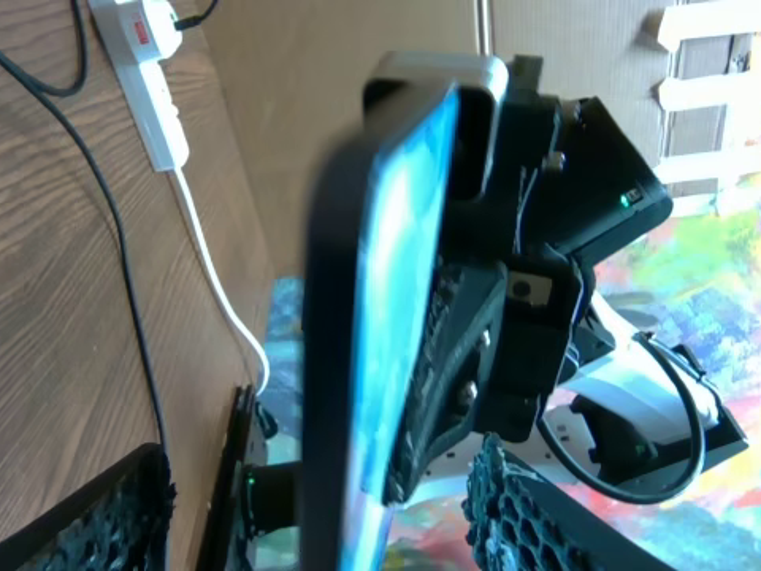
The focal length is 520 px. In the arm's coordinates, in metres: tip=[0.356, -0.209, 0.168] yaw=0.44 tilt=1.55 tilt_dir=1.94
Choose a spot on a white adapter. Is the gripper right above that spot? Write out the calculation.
White adapter: at (143, 38)
Where the gripper would land: left of the image
Gap right in the image ≈ -0.073 m (measured in the arm's xy plane; from this camera angle, the point appears right of the landing spot)
Gap up in the image ≈ 0.413 m
Image right, in the arm's axes = (cos(yaw), sin(yaw)) = (cos(0.44), sin(0.44)) = (0.905, 0.426)
Image up, in the arm's axes = (-sin(yaw), cos(yaw)) = (-0.426, 0.905)
Move = gap right × image right + gap up × image up = -0.073 × (0.905, 0.426) + 0.413 × (-0.426, 0.905) = (-0.242, 0.343) m
New position = tip + move = (0.356, -0.209) + (-0.242, 0.343) = (0.114, 0.134) m
Length of the move = √((-0.242)² + 0.343²) = 0.420 m
Lined up (within 0.02 m)? 0.420 ≥ 0.02, so no
